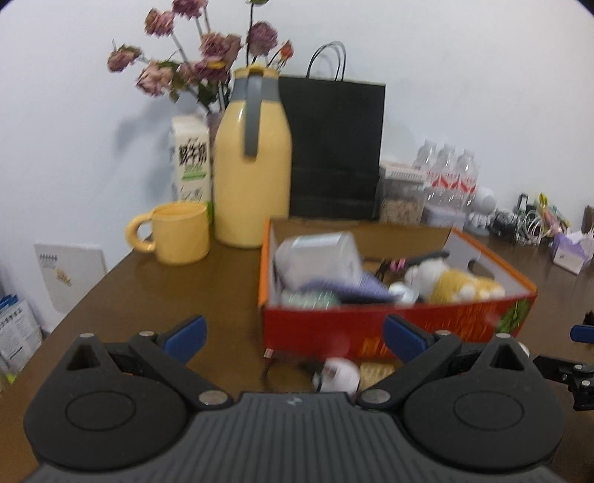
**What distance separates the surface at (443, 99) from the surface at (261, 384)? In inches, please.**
Around 30.1 inches.

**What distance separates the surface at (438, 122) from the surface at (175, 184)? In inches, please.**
Around 26.3 inches.

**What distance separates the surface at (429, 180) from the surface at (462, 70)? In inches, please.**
Around 13.9 inches.

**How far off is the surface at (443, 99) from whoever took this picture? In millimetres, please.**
Around 587 millimetres.

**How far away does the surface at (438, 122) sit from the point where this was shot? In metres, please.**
Around 0.615 metres.

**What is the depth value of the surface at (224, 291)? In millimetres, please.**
Around 351 millimetres.

